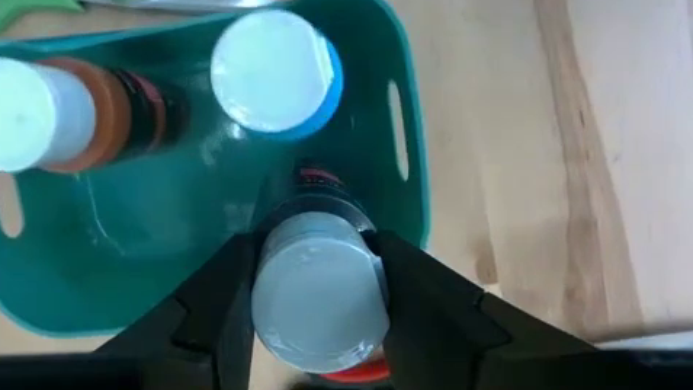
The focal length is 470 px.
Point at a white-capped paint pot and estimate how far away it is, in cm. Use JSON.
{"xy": [320, 319], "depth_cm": 8.8}
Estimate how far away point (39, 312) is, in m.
0.170
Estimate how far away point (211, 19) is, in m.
0.164
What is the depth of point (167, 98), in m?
0.183
